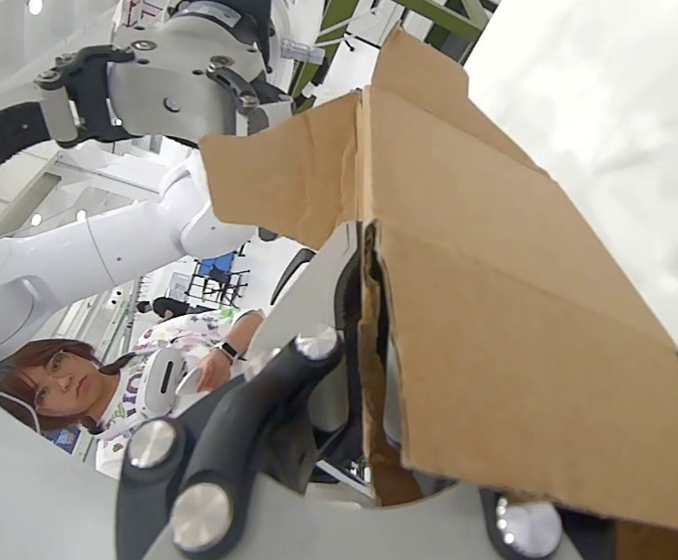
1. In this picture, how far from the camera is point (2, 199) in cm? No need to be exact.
It's roughly 467 cm from the lens.
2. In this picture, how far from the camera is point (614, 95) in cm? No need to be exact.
It's roughly 28 cm from the lens.
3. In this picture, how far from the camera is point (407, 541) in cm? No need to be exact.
It's roughly 6 cm from the lens.
